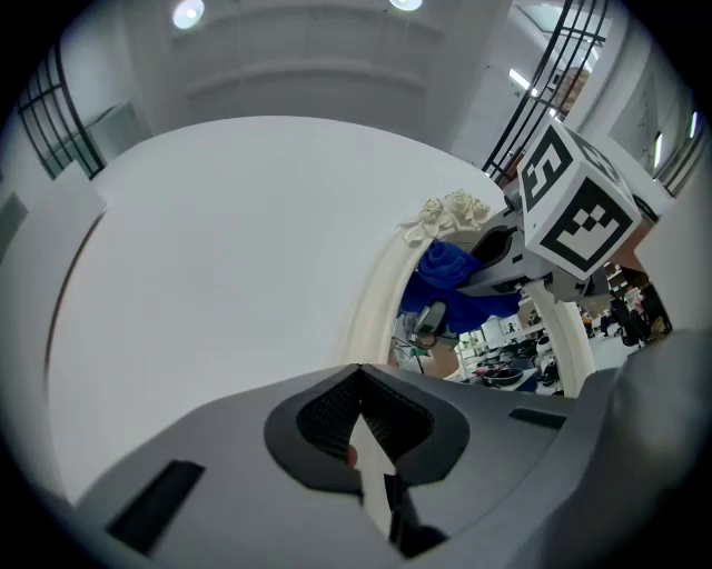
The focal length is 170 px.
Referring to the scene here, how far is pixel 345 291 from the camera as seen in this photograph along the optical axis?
165mm

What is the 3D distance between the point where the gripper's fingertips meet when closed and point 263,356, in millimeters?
91

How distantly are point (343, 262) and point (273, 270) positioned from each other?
7.5cm

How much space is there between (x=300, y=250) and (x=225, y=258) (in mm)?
88

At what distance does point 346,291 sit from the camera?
16.5 centimetres

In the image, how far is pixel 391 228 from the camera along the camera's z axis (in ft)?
0.715

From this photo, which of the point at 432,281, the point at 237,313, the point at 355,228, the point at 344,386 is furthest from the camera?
the point at 355,228

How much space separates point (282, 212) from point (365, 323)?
0.178 metres

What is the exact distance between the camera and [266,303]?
146 millimetres

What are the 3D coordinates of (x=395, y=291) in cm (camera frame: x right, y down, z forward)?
(3.9, 1.0, 16.9)

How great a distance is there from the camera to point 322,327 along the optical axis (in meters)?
0.145

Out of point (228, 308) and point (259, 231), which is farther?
point (259, 231)

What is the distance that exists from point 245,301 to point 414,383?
156 millimetres

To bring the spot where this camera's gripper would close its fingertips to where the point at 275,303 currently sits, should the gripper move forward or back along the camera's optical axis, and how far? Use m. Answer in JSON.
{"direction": "forward", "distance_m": 0.038}

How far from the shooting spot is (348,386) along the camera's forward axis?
0.291 ft

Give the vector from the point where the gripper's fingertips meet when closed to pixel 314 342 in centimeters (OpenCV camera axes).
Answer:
(-4.6, 0.0, 2.8)

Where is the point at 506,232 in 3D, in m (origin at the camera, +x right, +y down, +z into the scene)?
(0.156, -0.052, 0.138)

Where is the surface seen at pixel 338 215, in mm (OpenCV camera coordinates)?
(-26, -91, 217)

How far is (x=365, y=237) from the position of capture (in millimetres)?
203

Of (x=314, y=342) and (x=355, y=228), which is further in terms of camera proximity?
(x=355, y=228)

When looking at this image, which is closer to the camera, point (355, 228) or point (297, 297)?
point (297, 297)

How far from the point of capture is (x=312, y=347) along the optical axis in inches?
5.36

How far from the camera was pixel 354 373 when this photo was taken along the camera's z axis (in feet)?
0.314

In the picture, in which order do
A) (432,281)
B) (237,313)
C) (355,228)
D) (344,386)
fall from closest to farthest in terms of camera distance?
1. (344,386)
2. (237,313)
3. (432,281)
4. (355,228)

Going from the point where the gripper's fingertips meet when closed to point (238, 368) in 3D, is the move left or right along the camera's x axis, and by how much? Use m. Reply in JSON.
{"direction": "left", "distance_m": 0.109}

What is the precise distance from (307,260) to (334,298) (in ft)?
0.171
